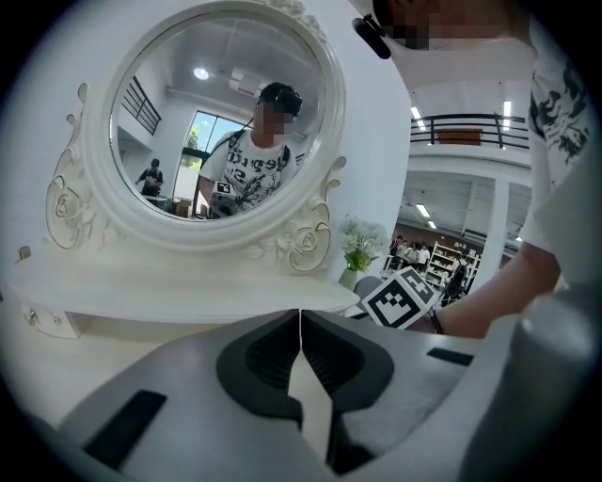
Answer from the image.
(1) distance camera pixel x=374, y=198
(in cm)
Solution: 51.0 centimetres
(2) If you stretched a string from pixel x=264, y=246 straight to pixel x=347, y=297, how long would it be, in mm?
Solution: 221 millimetres
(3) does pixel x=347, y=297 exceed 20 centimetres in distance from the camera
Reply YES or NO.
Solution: YES
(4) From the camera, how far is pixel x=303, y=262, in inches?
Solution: 13.6 inches
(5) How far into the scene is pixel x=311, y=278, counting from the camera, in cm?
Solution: 37.0 centimetres
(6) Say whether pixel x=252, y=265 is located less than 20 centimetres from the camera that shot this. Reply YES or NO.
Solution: NO
